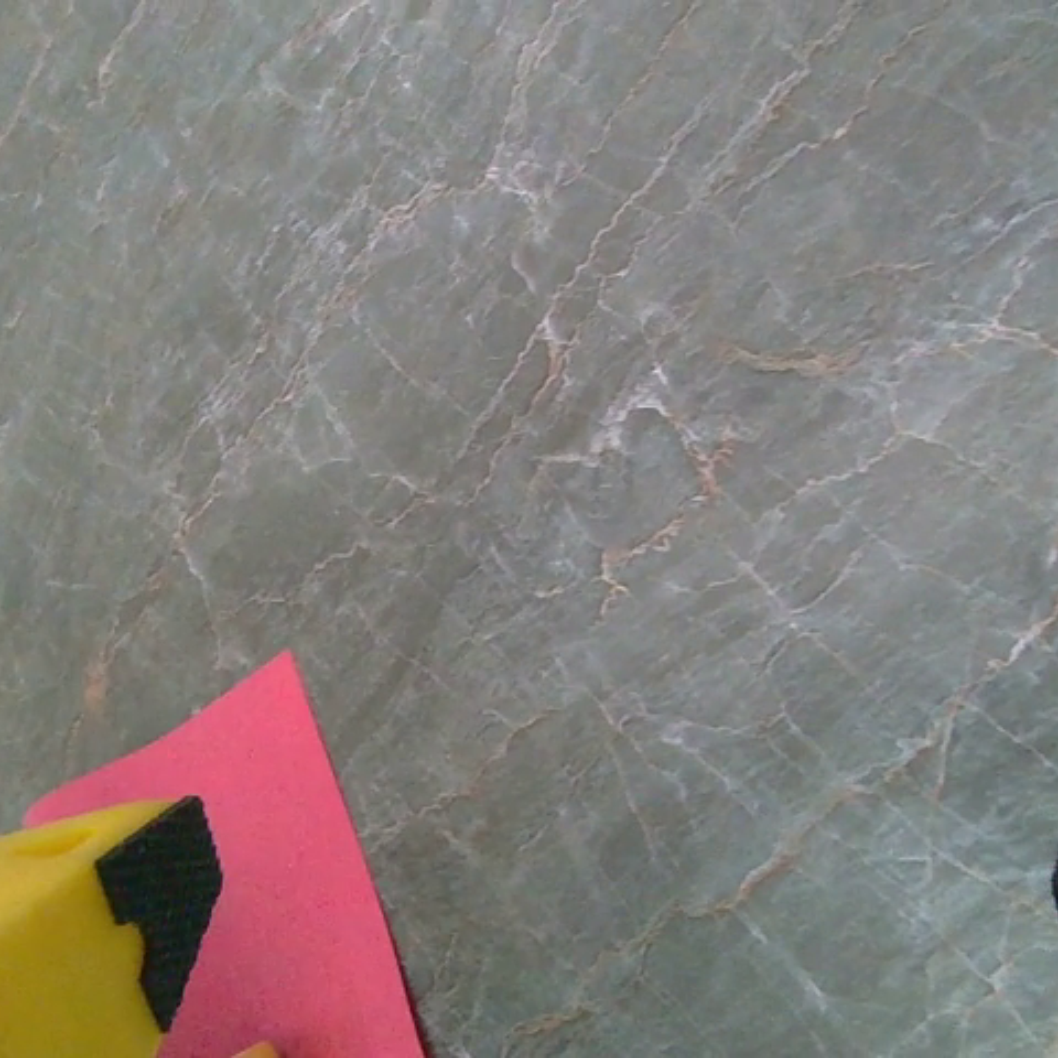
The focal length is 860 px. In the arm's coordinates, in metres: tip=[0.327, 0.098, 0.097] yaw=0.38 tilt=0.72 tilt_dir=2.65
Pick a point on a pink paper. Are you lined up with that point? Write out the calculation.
Pink paper: at (296, 970)
Going straight down, the gripper lands at: (848, 736)
Error right in the picture ≈ -0.147 m
Error up in the picture ≈ -0.072 m
Picture right, in the arm's axes = (cos(yaw), sin(yaw)) = (cos(0.38), sin(0.38)) = (0.929, 0.371)
Picture up, in the arm's axes = (-sin(yaw), cos(yaw)) = (-0.371, 0.929)
Move = error right * picture right + error up * picture up = -0.147 * (0.929, 0.371) + (-0.072) * (-0.371, 0.929) = (-0.110, -0.121) m
Goal = tip + move = (0.327, 0.098) + (-0.110, -0.121) = (0.217, -0.023) m
Distance to move = sqrt((-0.110)^2 + (-0.121)^2) = 0.164 m
Lined up (within 0.02 m)? 0.164 >= 0.02, so no
